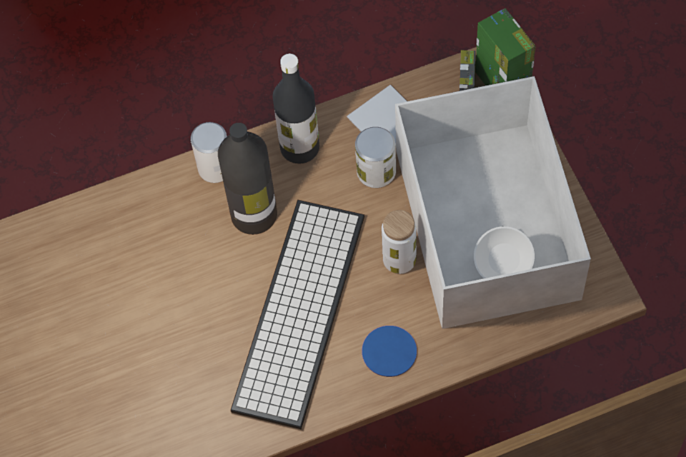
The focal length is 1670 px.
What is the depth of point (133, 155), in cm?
415.9
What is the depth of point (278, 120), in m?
3.059
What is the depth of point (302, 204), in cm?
311.3
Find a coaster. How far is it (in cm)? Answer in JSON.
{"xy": [389, 350], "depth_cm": 298.6}
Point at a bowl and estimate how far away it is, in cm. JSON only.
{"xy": [503, 252], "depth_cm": 302.0}
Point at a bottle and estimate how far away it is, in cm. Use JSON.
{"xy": [247, 181], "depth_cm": 292.2}
